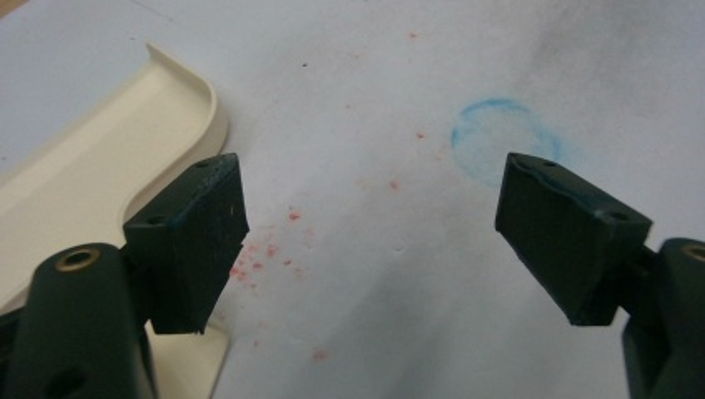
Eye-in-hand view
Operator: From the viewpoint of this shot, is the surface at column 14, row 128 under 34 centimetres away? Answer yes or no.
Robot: Yes.
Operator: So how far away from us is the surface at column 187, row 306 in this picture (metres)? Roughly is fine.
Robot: 0.08 metres.
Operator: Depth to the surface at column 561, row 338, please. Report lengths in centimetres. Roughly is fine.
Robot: 12 centimetres.
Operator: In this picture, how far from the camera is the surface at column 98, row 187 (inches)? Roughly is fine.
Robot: 7 inches.
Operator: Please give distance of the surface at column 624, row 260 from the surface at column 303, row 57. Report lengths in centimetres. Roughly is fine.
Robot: 19 centimetres.
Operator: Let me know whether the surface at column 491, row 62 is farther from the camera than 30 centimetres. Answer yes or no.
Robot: No.
